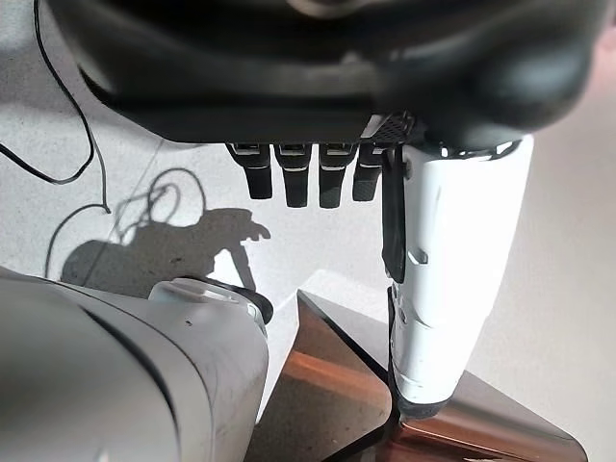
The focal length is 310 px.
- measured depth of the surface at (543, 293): 843 mm
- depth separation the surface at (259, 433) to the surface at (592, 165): 462 mm
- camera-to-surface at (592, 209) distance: 970 mm
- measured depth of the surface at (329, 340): 612 mm
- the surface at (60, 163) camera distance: 507 mm
